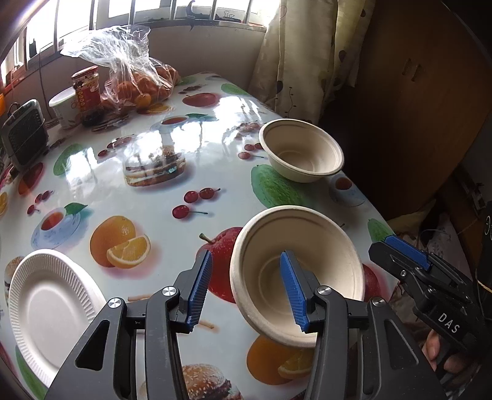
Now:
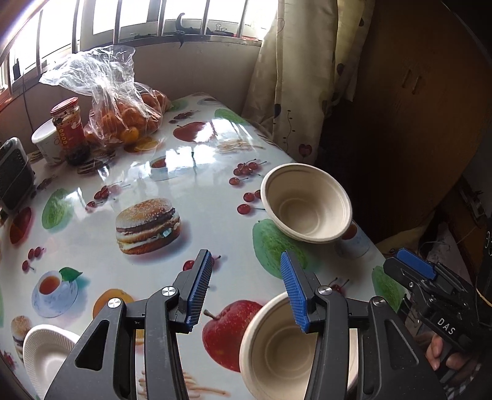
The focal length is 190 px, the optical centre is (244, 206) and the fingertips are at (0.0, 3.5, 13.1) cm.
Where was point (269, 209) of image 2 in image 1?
[266, 146]
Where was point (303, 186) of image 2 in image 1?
[298, 140]
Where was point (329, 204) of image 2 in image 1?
[323, 155]
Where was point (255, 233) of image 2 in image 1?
[253, 174]
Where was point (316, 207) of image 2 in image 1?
[311, 158]
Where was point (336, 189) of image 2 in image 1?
[329, 141]
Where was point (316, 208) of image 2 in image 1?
[311, 158]
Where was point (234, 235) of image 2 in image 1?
[234, 174]
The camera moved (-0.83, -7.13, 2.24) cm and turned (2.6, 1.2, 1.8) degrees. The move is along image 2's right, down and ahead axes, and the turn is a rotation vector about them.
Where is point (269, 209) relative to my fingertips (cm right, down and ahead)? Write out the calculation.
Match in image 1: (266, 146)
Lens distortion: small
Corrected for the turn = (266, 146) rotated by (-2.6, -1.2, -1.8) degrees = (260, 155)
Disparity in y = 155 - 209 = -54 px
Pixels from centre = 155 - 206 = -51 px
Depth = (focal length * move down - pixels from centre * move ahead) / disparity = (190 * (-7.13) - (-51) * 2.24) / (-54) = (-1354.7 - (-114.24)) / (-54) = -1240.46 / (-54) = 23.0 cm
Right of the camera = (x - centre x) * depth / focal length = (269 - 244) * 23.0 / 190 = 3.0 cm
Down from the camera = (y - centre y) * depth / focal length = (209 - 206) * 23.0 / 190 = 0.4 cm
Offset = (right, down, depth) - fingertips = (3.0, 0.4, 23.0) - (0.0, 3.5, 13.1) = (3.0, -3.1, 9.9) cm
Between the fingers? no
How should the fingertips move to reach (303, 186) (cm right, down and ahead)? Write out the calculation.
Match in image 1: (298, 140)
Lens distortion: too large to triangulate
Estimated depth ≈ 28.7 cm
Right of the camera ≈ 9.1 cm
Down from the camera ≈ -3.1 cm
Offset = (right, down, depth) - fingertips = (9.1, -3.1, 28.7) - (0.0, 3.5, 13.1) = (9.1, -6.6, 15.6) cm
Between the fingers? no
